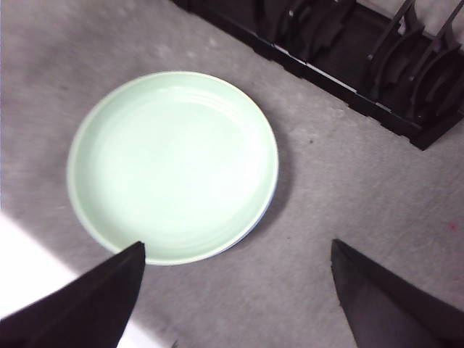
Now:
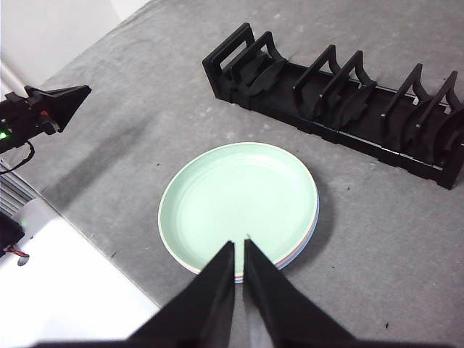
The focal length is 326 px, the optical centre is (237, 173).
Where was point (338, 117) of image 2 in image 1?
[308, 44]
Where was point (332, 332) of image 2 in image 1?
on the gripper
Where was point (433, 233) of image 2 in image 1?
[397, 201]
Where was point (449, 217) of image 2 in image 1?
[416, 184]
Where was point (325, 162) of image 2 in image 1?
[285, 103]
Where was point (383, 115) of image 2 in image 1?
[369, 56]
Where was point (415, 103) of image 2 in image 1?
[401, 32]
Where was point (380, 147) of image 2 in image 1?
[354, 92]
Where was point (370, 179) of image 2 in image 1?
[337, 130]
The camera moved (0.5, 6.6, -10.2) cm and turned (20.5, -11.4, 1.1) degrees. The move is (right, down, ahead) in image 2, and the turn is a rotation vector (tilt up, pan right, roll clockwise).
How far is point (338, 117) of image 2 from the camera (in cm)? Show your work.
In image 1: (308, 44)
Lens distortion: small
With the camera's turn undone = (308, 44) rotated by (-20.5, 11.4, -1.1) degrees = (371, 161)
Disparity in y = 161 − 117 = 44 px
Pixels from centre = 161 − 173 = -12 px
Depth = (focal length × move down − pixels from centre × move ahead) / disparity = (326 × 6.6 − (-12) × (-10.2)) / 44 = (2151.6 − 122.4) / 44 = 2029.2 / 44 = 46.1 cm
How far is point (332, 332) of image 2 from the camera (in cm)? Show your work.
In image 1: it moves with the camera, so can't triangulate
Depth by eye ≈ 6.8 cm
